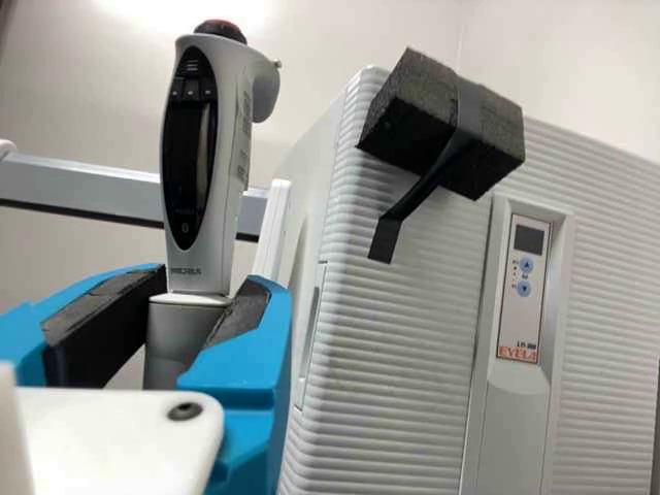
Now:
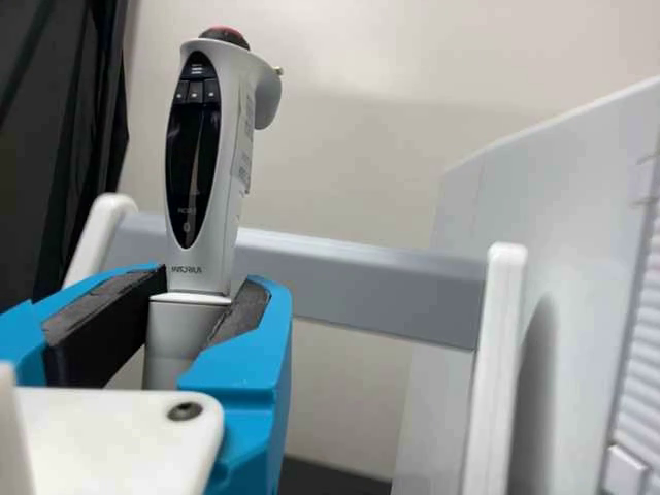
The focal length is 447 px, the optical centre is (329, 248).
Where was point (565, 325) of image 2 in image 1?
[309, 223]
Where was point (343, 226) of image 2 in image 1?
hidden
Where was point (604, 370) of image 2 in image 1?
[318, 233]
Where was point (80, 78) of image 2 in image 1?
out of view
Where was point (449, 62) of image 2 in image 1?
[293, 107]
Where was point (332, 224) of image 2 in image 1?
hidden
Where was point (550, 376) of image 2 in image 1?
[302, 255]
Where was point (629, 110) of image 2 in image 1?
[336, 103]
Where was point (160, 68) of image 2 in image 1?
[24, 81]
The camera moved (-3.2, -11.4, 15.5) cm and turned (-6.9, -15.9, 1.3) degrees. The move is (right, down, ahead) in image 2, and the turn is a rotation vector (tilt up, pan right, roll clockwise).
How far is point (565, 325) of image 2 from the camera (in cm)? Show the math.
In image 1: (309, 223)
Lens distortion: small
Without the rotation = (309, 223) rotated by (6.9, 15.9, -1.3) degrees = (435, 166)
Parallax in y = 166 - 325 = -159 px
Pixels from centre = 166 - 248 = -82 px
Depth = (focal length * move down - pixels from centre * move ahead) / parallax = (447 * (-11.4) - (-82) * 15.5) / (-159) = (-5095.8 - (-1271)) / (-159) = -3824.8 / (-159) = 24.1 cm
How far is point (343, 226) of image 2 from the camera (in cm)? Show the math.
In image 1: hidden, so can't triangulate
Estimated depth: about 95.2 cm
